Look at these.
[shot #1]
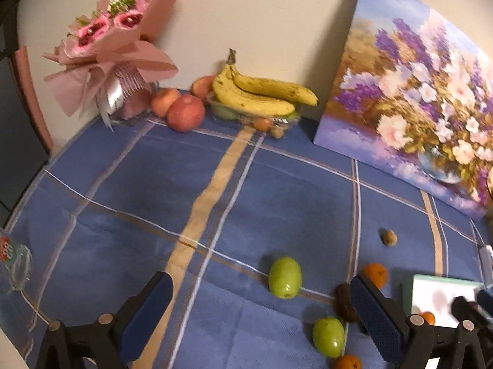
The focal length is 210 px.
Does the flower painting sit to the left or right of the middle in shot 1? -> Right
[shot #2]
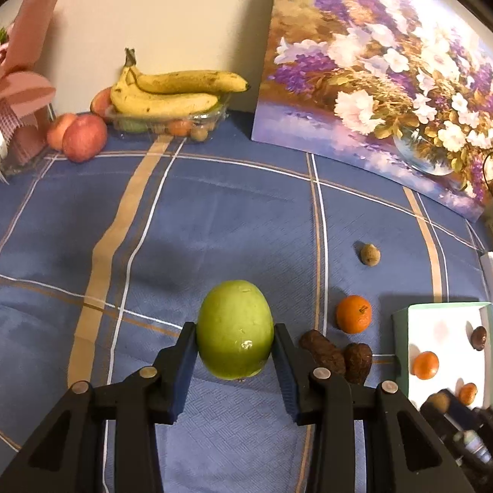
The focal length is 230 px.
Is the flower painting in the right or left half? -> Right
